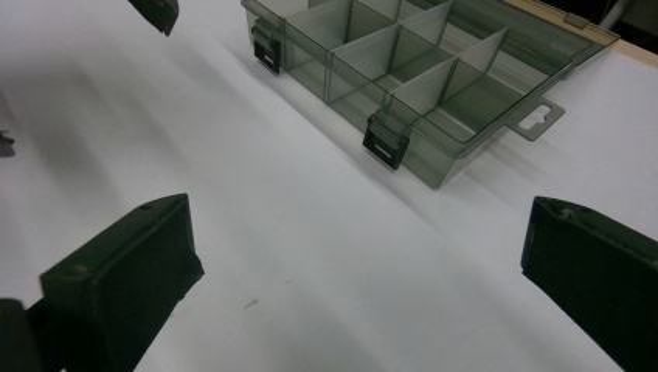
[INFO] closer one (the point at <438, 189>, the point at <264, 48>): the point at <438, 189>
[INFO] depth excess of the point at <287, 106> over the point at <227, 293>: 7.9 cm
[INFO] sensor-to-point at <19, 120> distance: 20.5 cm
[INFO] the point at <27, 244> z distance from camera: 15.9 cm
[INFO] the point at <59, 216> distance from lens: 16.9 cm
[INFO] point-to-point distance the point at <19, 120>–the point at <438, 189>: 25.8 cm
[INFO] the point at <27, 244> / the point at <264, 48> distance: 17.8 cm
